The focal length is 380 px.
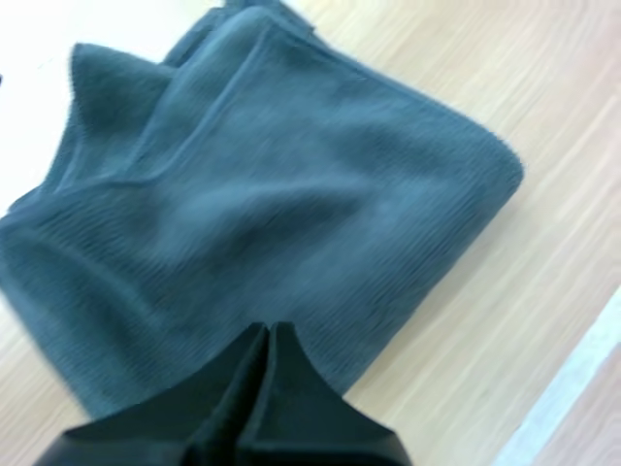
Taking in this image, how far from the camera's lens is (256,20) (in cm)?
17.8

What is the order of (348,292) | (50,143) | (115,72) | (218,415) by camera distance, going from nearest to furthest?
(218,415) → (348,292) → (115,72) → (50,143)

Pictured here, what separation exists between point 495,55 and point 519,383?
0.161m

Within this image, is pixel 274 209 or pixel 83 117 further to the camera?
pixel 83 117

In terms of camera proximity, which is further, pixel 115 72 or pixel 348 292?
pixel 115 72

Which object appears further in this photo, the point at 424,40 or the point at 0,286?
the point at 424,40

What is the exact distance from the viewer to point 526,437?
15.6cm

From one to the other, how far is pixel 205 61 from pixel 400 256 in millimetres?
129

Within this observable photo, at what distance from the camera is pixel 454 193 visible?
0.154m

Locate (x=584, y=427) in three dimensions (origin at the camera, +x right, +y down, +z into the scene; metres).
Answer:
(0.113, 0.079, 0.154)

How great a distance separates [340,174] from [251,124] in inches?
1.88

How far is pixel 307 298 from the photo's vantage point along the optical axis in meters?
0.151

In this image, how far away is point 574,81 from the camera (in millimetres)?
185

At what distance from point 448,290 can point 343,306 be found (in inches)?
2.16

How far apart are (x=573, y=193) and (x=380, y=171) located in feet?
0.307

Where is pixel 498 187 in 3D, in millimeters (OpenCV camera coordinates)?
(77, -20, 155)

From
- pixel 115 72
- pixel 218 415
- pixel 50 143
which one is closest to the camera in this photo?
pixel 218 415

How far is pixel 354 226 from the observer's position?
0.519 feet

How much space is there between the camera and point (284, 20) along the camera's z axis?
0.583 ft

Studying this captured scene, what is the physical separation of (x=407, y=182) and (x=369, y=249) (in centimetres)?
3.4

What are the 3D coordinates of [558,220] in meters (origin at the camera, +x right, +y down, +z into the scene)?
(0.114, -0.007, 0.172)

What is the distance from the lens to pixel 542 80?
0.187 metres

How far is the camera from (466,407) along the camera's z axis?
16.1 centimetres
